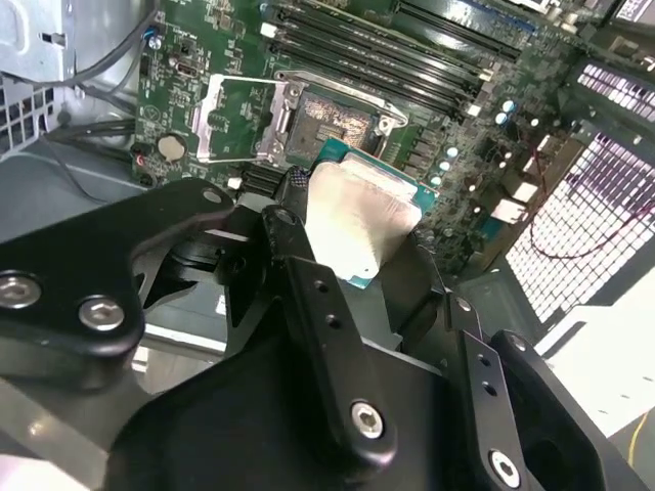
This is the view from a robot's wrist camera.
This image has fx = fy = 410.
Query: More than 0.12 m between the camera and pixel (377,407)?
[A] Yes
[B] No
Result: [B]
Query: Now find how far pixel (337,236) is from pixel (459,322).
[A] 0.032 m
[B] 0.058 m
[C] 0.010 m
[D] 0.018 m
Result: [B]
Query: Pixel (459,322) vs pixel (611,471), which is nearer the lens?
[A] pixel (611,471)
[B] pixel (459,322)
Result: [A]
